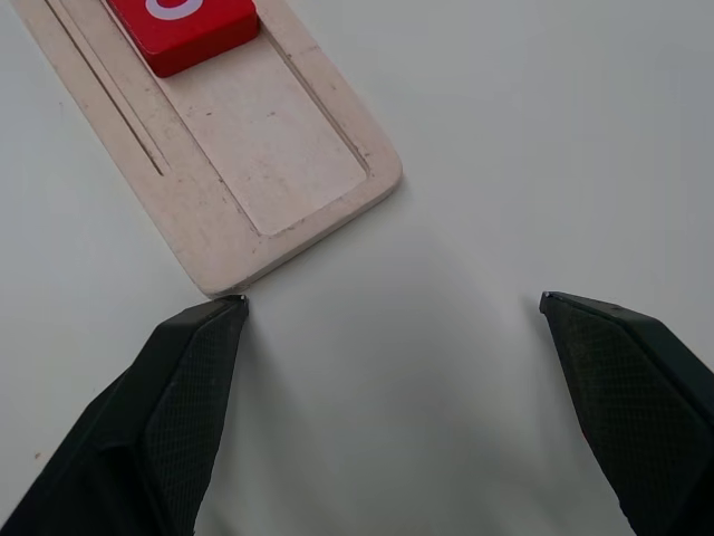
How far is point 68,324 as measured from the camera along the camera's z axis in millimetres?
99

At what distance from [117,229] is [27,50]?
0.055 metres

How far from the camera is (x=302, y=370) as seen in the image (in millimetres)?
104

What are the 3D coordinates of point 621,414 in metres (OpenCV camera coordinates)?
(0.045, 0.025, 0.073)

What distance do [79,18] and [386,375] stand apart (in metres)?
0.119

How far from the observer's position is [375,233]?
115 mm

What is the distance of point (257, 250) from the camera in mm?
105

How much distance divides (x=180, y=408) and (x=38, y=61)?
103 millimetres

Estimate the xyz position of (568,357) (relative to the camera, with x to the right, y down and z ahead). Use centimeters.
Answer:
(4.5, 1.9, 9.2)

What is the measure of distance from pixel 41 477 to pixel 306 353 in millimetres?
58

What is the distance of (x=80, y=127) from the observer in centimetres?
11.0

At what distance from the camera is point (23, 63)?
0.365 ft

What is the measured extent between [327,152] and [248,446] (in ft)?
0.244

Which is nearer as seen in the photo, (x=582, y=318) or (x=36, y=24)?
(x=582, y=318)

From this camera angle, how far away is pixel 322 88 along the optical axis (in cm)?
11.8

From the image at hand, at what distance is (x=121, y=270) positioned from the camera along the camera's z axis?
0.103 meters

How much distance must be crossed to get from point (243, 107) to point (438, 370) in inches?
3.32

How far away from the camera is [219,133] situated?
113 millimetres

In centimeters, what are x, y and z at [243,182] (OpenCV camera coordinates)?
(-2.7, -2.2, 11.0)

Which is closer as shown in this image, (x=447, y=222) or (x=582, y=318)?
(x=582, y=318)
